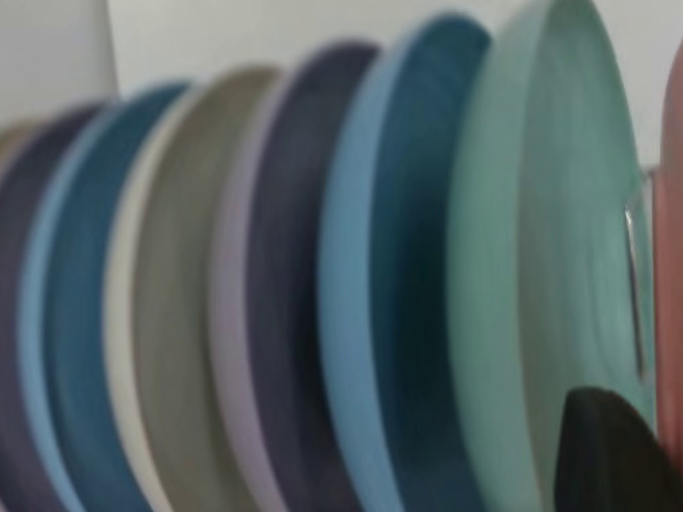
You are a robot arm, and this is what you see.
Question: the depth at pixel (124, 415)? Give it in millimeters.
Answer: About 246 millimeters

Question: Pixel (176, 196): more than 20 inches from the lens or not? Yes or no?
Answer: No

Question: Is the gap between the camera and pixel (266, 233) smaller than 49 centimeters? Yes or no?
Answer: Yes

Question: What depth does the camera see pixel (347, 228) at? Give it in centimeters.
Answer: About 21.7 centimeters

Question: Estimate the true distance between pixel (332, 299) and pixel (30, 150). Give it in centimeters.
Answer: About 15.8 centimeters

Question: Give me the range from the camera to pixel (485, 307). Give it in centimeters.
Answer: About 20.1 centimeters

